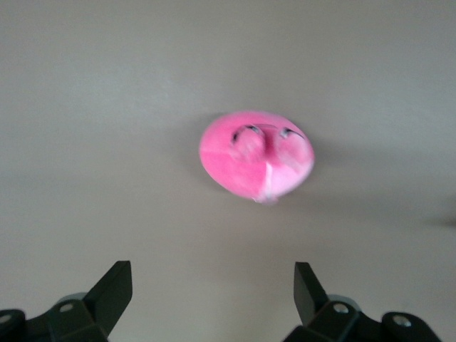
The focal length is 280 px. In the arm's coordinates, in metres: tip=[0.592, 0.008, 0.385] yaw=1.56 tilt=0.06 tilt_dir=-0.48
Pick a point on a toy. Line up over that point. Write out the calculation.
Toy: pixel (255, 153)
Where the gripper would land: (229, 186)
Gap right in the image: about 0.039 m
Gap up in the image: about 0.057 m
Image right, in the arm's axes = (cos(yaw), sin(yaw)) = (cos(1.56), sin(1.56)) = (0.011, 1.000)
Image up, in the arm's axes = (-sin(yaw), cos(yaw)) = (-1.000, 0.011)
Move = gap right * image right + gap up * image up = 0.039 * (0.011, 1.000) + 0.057 * (-1.000, 0.011) = (-0.057, 0.040) m
Target = tip + move = (0.592, 0.008) + (-0.057, 0.040) = (0.535, 0.048) m
Length of the move = sqrt((-0.057)^2 + 0.040^2) = 0.070 m
Lined up already (within 0.02 m)? 0.070 >= 0.02, so no
